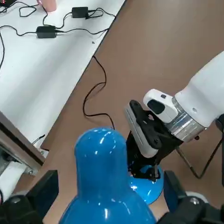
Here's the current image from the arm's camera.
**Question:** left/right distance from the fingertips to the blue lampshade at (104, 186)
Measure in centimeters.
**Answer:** Left by 0.4 cm.

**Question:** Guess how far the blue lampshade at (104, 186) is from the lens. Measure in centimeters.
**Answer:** Roughly 13.7 cm.

